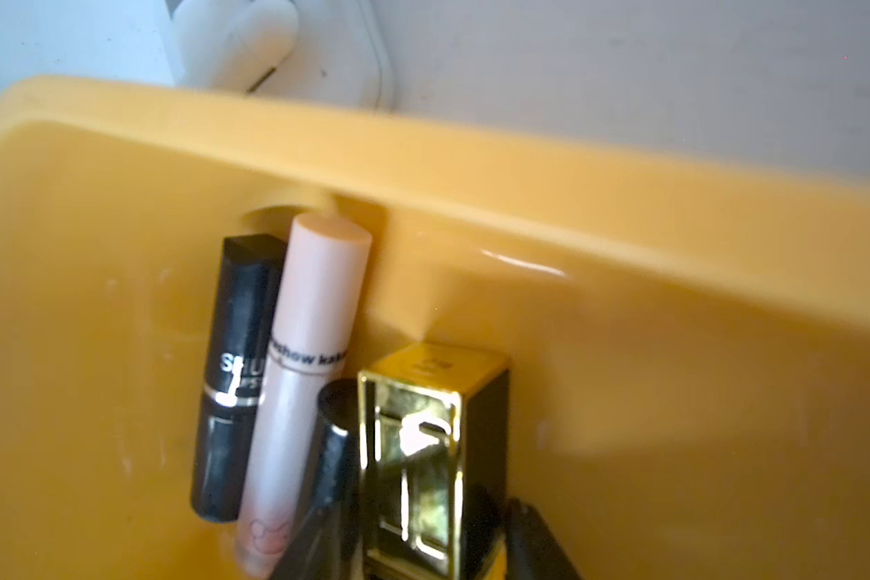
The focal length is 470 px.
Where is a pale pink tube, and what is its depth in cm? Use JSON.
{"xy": [329, 244], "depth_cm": 10.2}
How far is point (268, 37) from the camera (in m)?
0.098
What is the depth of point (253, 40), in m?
0.098
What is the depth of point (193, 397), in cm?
13.1
